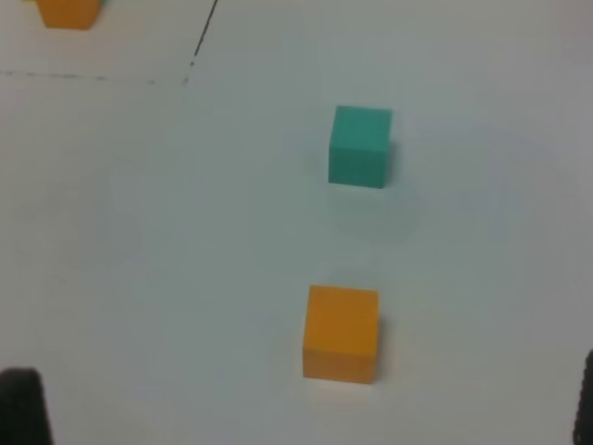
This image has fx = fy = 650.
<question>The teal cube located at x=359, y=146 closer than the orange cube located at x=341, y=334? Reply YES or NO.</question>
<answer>NO</answer>
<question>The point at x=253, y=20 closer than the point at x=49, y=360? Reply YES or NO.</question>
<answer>NO</answer>
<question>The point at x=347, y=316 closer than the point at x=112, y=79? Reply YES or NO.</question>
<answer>YES</answer>
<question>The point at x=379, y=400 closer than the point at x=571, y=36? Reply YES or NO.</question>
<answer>YES</answer>
